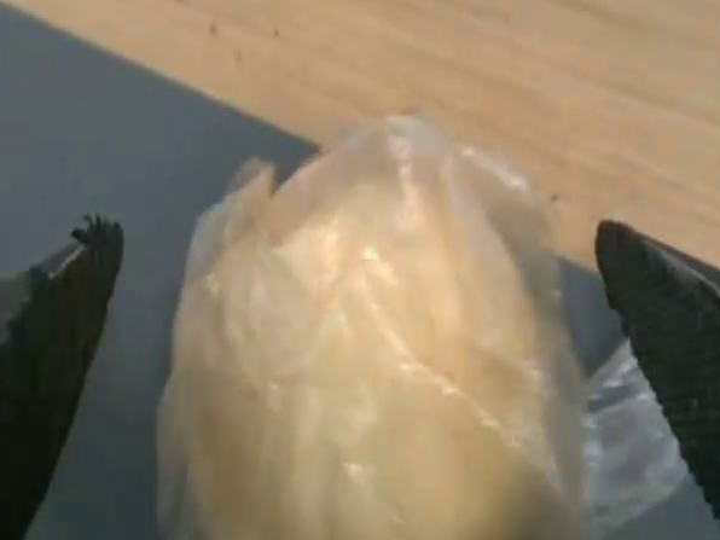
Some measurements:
* **the bag located at x=369, y=398 distance from viewpoint:** 93 mm
* **pixel x=129, y=524 observed depth:** 126 mm
* **distance camera to pixel x=410, y=228:** 99 mm
* **pixel x=87, y=97 z-depth:** 195 mm
* **pixel x=567, y=21 depth (from camera):** 264 mm
* **pixel x=631, y=257 distance from the bag located at x=369, y=398:** 61 mm
